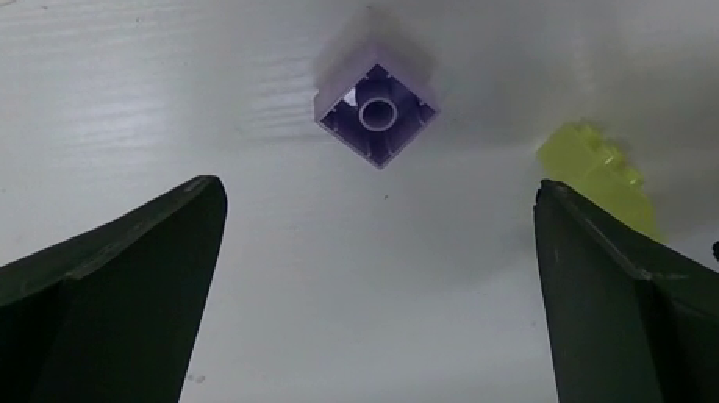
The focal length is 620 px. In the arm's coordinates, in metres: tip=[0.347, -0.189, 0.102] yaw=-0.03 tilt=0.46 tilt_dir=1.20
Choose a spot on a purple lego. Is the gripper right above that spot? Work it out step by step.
Purple lego: pixel (379, 103)
Spot straight below the gripper: (345, 87)
Offset right in the image ≈ 0.011 m
Offset up in the image ≈ -0.008 m
Image right, in the arm's axes = (cos(yaw), sin(yaw)) = (cos(-0.03), sin(-0.03)) = (1.000, -0.030)
Image up, in the arm's axes = (-sin(yaw), cos(yaw)) = (0.030, 1.000)
Move = offset right * image right + offset up * image up = 0.011 * (1.000, -0.030) + (-0.008) * (0.030, 1.000) = (0.011, -0.008) m
Goal = tip + move = (0.347, -0.189) + (0.011, -0.008) = (0.358, -0.197) m
Length of the move = sqrt(0.011^2 + (-0.008)^2) = 0.014 m
Lined up (within 0.02 m)? 0.014 < 0.02, so yes
